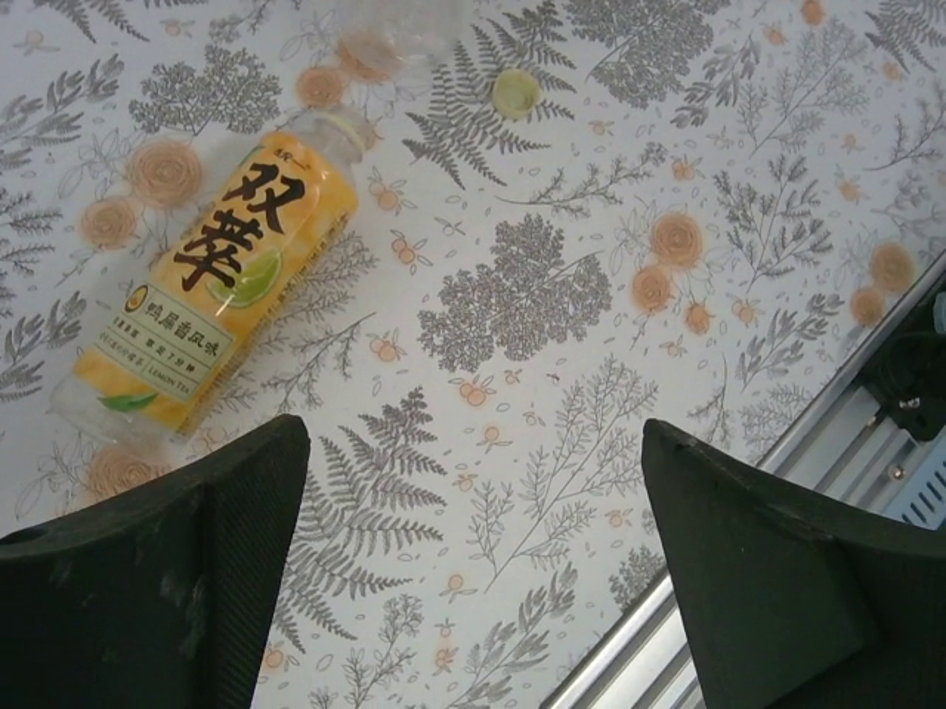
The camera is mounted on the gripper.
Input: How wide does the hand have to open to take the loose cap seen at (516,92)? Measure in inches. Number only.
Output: 1.3
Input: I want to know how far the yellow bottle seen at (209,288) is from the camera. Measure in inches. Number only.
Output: 10.7
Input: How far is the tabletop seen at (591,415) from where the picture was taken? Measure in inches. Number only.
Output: 14.5
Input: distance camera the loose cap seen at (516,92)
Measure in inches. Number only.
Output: 15.1
